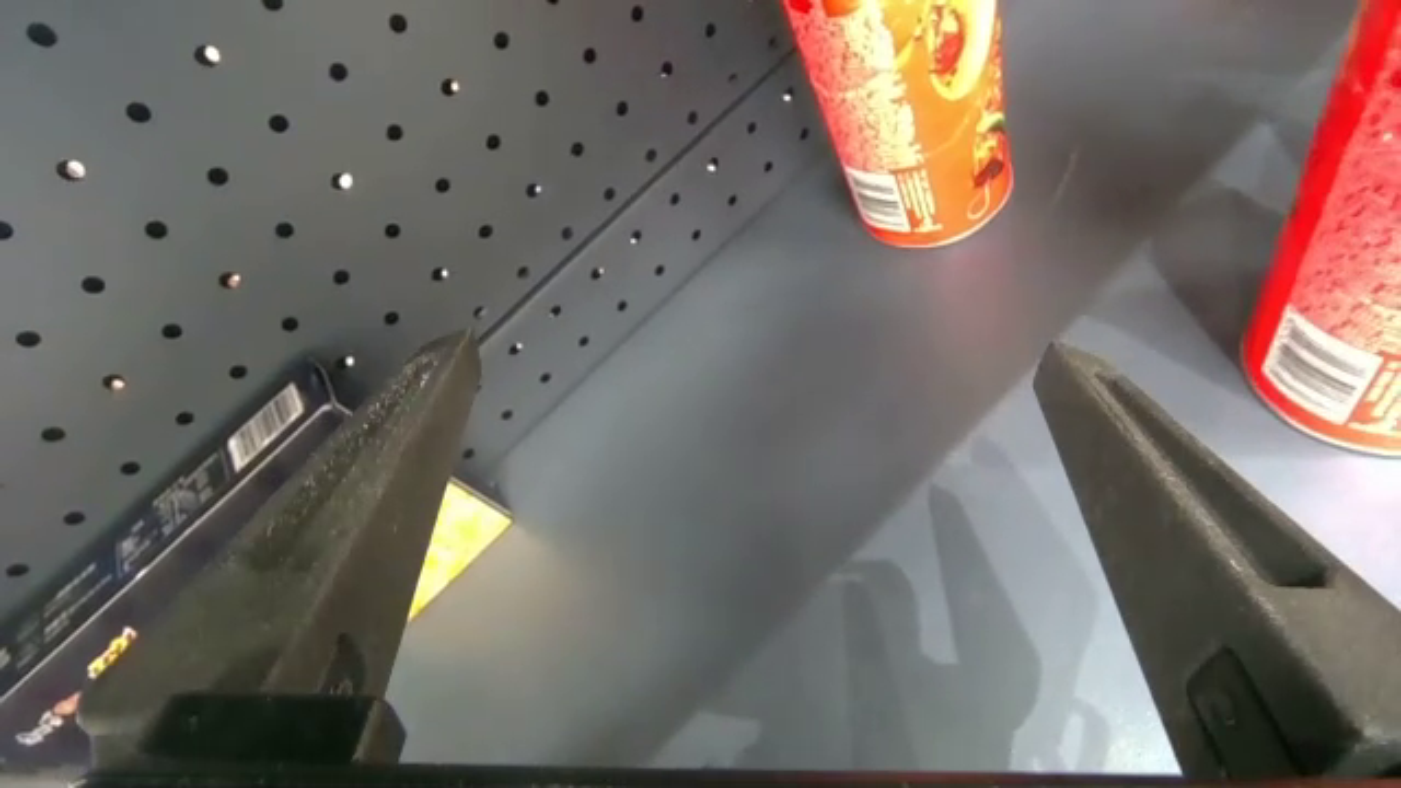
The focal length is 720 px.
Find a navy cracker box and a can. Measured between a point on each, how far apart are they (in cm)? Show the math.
Navy cracker box: pixel (71, 631), depth ≈ 22.9 cm
Can: pixel (902, 55), depth ≈ 23.2 cm
Difference in the image plane ≈ 32.6 cm
Depth difference = 23.2 − 22.9 = 0.3 cm
Distance = √(difference in the image plane² + depth difference²) = √(32.6² + 0.3²) = 32.6 cm
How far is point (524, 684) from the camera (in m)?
0.27
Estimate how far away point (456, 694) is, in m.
0.28
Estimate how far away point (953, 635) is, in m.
0.22
